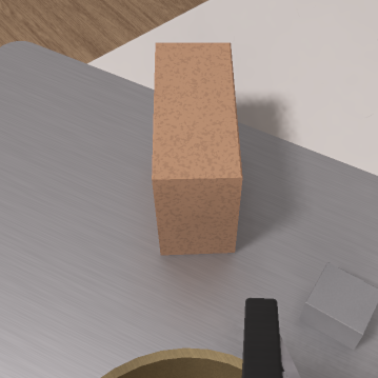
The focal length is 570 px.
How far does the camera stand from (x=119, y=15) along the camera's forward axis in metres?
1.642

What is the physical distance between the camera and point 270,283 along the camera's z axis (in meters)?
0.303

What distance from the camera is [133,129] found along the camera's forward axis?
0.366 m

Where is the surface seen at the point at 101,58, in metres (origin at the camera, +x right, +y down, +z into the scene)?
(-0.060, -0.091, 0.403)

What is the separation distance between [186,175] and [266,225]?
0.087m

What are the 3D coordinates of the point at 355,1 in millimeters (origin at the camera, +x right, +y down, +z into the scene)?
(132, -149, 439)

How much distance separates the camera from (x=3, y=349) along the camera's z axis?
28.8 cm

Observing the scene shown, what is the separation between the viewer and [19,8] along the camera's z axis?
1657 mm

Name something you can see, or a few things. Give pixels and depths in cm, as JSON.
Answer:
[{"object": "box", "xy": [196, 149], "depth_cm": 26.4}]

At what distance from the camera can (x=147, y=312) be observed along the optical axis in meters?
0.296

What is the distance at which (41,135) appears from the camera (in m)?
0.364

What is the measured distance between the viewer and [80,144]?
14.16 inches

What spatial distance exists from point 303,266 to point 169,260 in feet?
0.241

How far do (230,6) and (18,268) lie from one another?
9.86 inches
